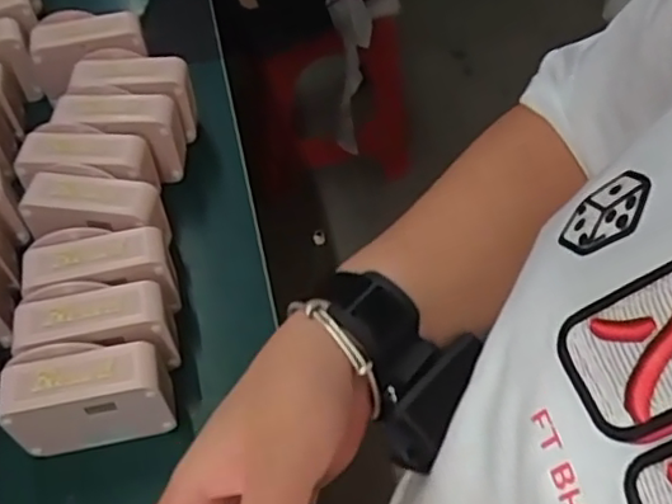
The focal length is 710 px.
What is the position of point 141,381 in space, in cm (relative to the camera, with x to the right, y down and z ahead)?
(-15.3, 10.1, 56.3)

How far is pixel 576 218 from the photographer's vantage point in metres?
0.243

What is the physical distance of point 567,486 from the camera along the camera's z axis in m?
0.215

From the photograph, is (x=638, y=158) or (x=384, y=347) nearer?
(x=638, y=158)

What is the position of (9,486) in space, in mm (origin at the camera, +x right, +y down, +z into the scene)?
(-278, 200, 610)

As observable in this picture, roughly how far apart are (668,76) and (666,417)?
156mm

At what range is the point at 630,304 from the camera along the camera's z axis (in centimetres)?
20.8

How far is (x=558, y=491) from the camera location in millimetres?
217

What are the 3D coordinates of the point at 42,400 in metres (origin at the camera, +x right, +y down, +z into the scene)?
(-0.227, 0.114, 0.551)

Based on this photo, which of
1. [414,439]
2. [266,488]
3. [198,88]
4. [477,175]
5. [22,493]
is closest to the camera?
[266,488]

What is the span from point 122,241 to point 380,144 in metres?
0.951

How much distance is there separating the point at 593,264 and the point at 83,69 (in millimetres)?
661

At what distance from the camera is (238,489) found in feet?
0.963

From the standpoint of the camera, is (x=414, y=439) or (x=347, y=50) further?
(x=347, y=50)

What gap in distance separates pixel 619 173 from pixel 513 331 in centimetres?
6.4

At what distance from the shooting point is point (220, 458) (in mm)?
300

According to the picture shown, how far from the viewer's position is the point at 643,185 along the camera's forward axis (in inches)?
8.81

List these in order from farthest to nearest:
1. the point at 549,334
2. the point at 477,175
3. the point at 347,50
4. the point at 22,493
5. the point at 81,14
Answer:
the point at 347,50 > the point at 81,14 > the point at 22,493 > the point at 477,175 > the point at 549,334

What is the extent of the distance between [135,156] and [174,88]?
0.334 ft

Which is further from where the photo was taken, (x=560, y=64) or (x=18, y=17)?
(x=18, y=17)

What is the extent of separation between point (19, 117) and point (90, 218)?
251 millimetres

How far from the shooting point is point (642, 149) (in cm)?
23.8

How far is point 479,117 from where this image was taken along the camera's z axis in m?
2.013
